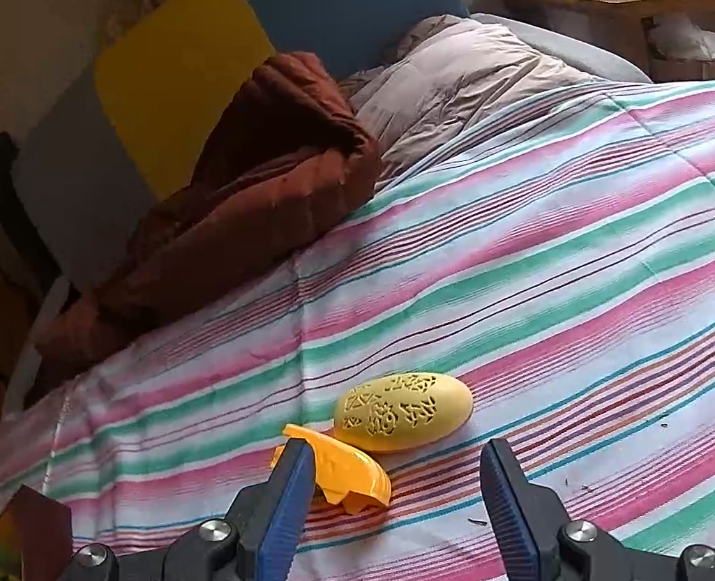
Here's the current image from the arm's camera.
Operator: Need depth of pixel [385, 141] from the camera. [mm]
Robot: Pixel [385, 141] sits about 518 mm away.
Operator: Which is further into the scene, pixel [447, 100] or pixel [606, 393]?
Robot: My answer is pixel [447, 100].
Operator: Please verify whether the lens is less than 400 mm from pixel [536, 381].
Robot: Yes
